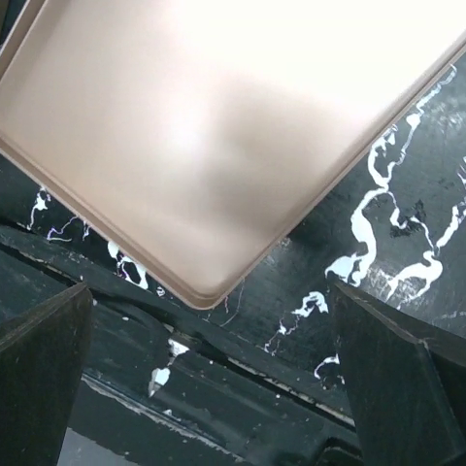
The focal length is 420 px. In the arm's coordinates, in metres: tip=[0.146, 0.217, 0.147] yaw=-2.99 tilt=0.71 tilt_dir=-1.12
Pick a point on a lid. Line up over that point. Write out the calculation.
Lid: at (189, 112)
Spot straight below the gripper: (261, 227)
Offset right in the image ~ -0.047 m
Offset up in the image ~ 0.073 m
Image right, in the arm's axes = (cos(yaw), sin(yaw)) = (cos(-2.99), sin(-2.99)) = (-0.989, -0.151)
Image up, in the arm's axes = (-sin(yaw), cos(yaw)) = (0.151, -0.989)
Move = offset right * image right + offset up * image up = -0.047 * (-0.989, -0.151) + 0.073 * (0.151, -0.989) = (0.058, -0.065) m
New position = tip + move = (0.146, 0.217) + (0.058, -0.065) = (0.204, 0.152) m
Length of the move = sqrt(0.058**2 + (-0.065)**2) = 0.087 m
Lined up before moving (within 0.02 m)? 0.087 >= 0.02, so no
